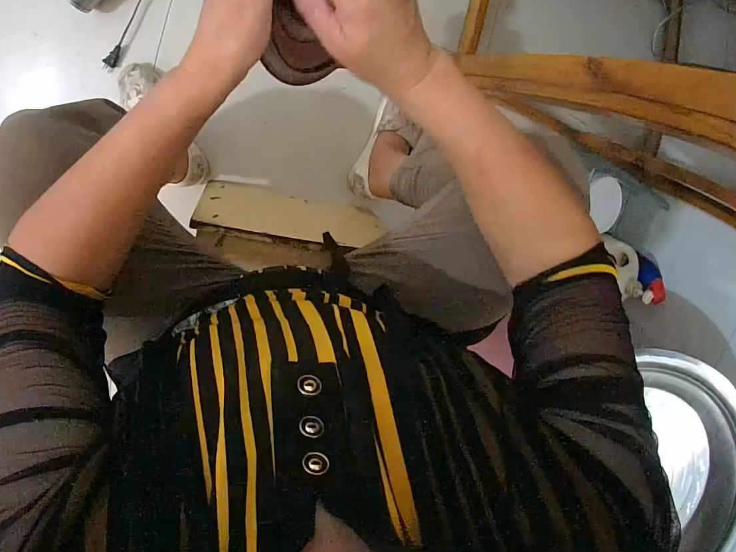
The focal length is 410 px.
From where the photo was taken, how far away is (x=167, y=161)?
22.8 cm

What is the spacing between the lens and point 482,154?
0.279 m

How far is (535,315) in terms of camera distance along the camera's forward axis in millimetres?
300

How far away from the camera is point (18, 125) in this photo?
0.225 meters

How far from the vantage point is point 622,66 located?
0.324 metres

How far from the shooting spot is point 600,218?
842 millimetres

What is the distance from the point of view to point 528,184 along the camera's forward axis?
0.920ft

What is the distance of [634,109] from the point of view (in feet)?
1.131

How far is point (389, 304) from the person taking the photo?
0.435m
